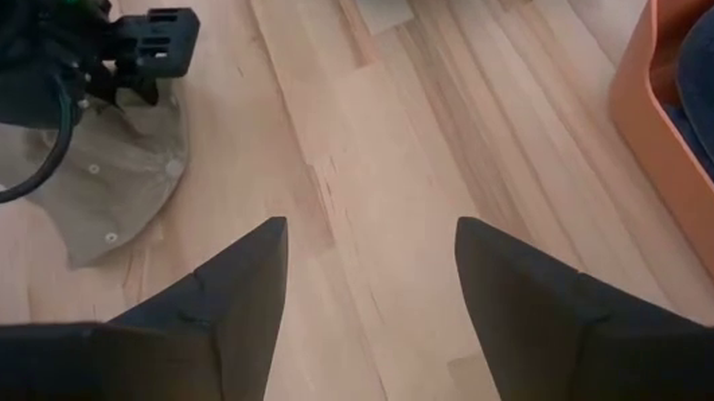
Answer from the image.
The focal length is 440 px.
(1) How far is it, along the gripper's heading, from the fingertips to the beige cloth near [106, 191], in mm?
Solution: About 240mm
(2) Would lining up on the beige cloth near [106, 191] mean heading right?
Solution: No
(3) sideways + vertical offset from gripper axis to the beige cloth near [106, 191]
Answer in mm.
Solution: 206mm to the left / 99mm down
